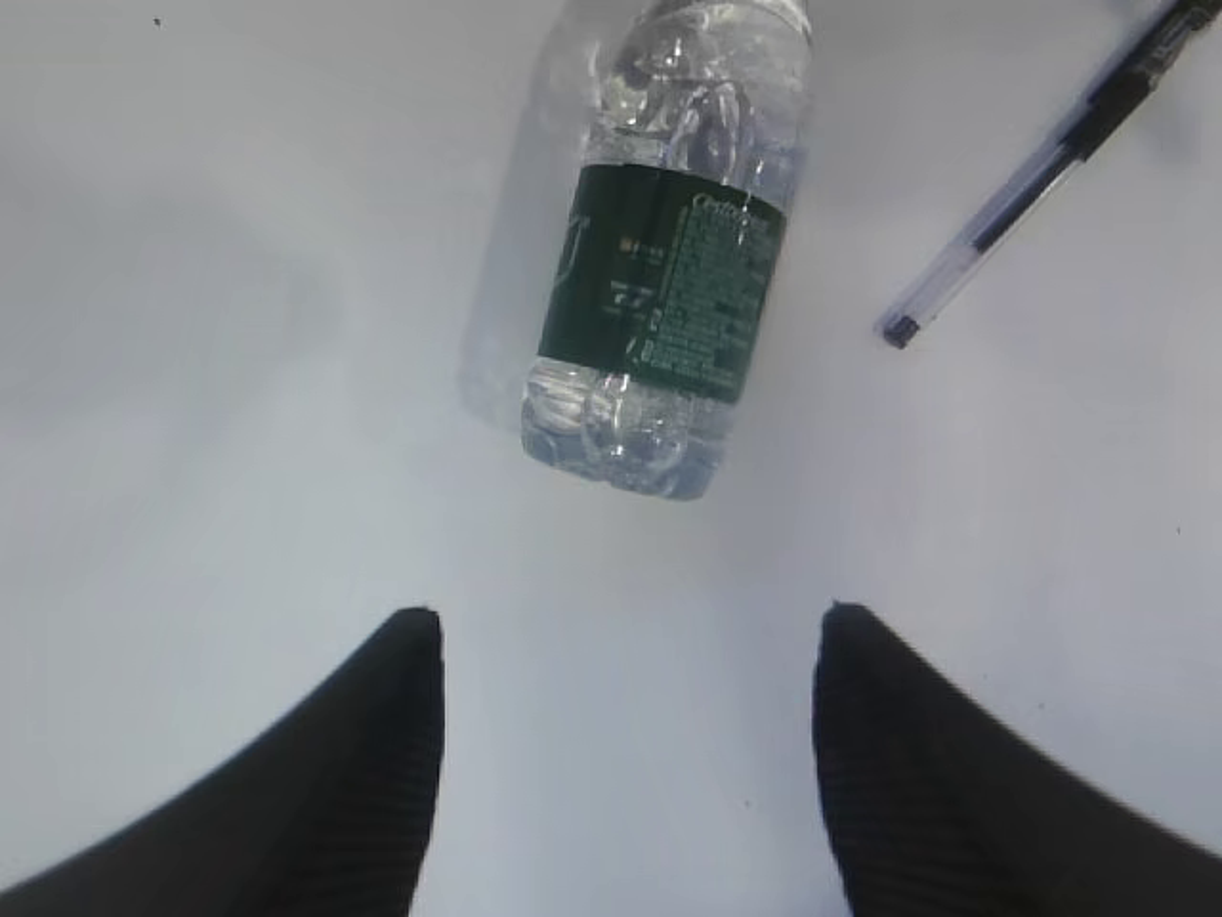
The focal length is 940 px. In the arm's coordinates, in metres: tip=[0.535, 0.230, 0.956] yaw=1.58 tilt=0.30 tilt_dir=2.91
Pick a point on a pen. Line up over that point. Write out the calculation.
Pen: at (1041, 180)
Where the gripper would land: (579, 483)
Error right in the image ≈ 0.147 m
Error up in the image ≈ 0.097 m
Image right, in the arm's axes = (cos(yaw), sin(yaw)) = (cos(1.58), sin(1.58)) = (-0.009, 1.000)
Image up, in the arm's axes = (-sin(yaw), cos(yaw)) = (-1.000, -0.009)
Move = error right × image right + error up × image up = 0.147 × (-0.009, 1.000) + 0.097 × (-1.000, -0.009) = (-0.098, 0.146) m
Target = tip + move = (0.535, 0.230) + (-0.098, 0.146) = (0.437, 0.376) m
Length of the move = √((-0.098)² + 0.146²) = 0.176 m
Lined up already (within 0.02 m)? 0.176 ≥ 0.02, so no
